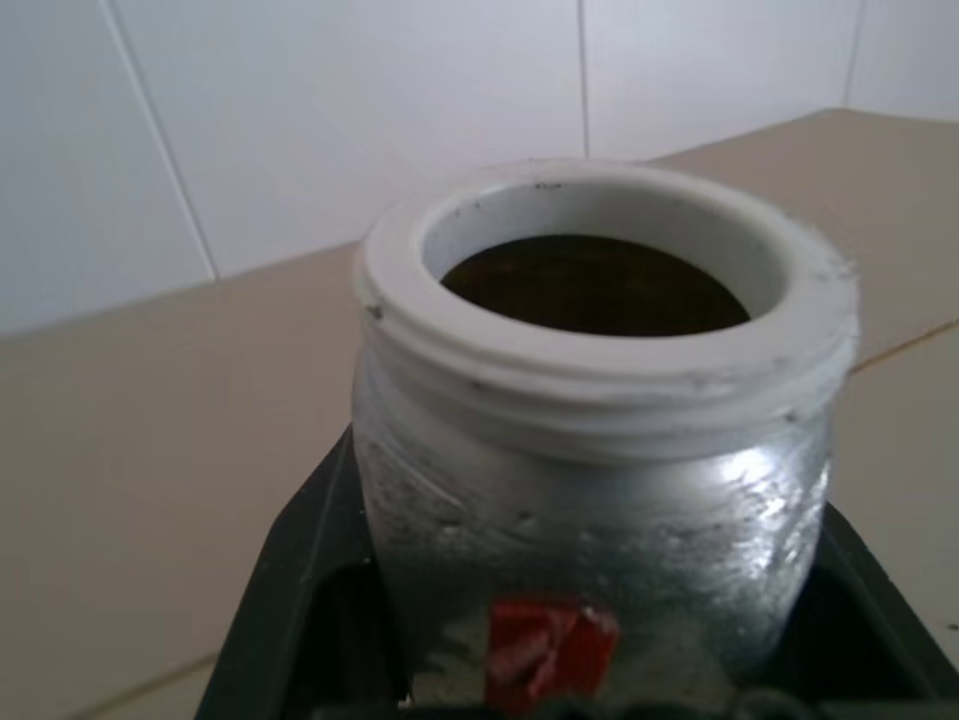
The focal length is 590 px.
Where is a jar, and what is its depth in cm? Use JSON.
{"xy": [637, 476], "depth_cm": 5.2}
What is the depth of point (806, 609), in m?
0.06
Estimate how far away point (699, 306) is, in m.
0.07
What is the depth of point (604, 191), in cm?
6.4
